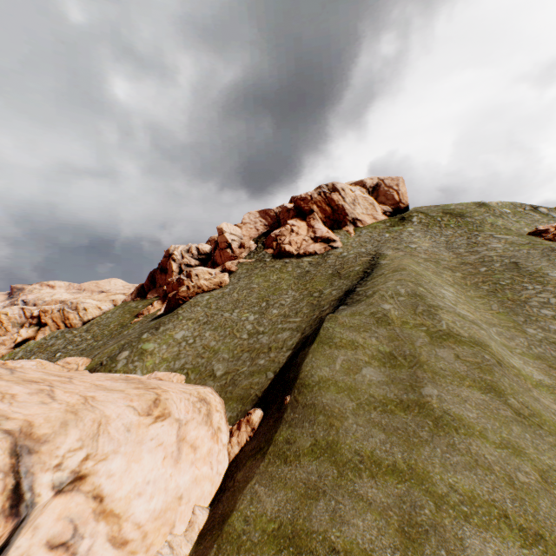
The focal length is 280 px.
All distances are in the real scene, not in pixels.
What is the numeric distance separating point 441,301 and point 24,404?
24119mm

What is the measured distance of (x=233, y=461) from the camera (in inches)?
525

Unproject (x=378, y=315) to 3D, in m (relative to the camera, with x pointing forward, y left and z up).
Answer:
(18.88, -6.81, -2.57)

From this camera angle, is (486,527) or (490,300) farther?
(490,300)

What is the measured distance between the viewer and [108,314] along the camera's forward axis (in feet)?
200

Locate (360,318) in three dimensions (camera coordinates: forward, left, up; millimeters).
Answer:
(19156, -5717, -2784)

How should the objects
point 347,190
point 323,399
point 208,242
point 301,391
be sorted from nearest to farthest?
1. point 323,399
2. point 301,391
3. point 347,190
4. point 208,242

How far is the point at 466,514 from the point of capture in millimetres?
8133

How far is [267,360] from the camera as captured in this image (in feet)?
80.9

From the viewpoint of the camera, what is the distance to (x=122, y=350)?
32.5 m

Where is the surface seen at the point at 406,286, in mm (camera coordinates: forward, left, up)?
(22375, -10313, -664)

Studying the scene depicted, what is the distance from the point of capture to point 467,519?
26.3 feet

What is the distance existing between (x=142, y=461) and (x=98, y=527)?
81.3 inches

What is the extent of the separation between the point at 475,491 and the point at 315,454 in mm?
5203

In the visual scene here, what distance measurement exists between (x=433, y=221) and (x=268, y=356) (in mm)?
42447

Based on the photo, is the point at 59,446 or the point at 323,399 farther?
the point at 323,399

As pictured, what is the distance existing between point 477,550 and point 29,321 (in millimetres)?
80514

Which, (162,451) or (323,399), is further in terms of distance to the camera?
(323,399)

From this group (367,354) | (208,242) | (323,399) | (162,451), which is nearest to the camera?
(162,451)

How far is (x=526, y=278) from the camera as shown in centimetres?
2705

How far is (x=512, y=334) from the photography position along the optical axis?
752 inches

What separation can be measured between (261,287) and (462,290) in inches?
995

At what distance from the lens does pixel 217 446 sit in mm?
13531
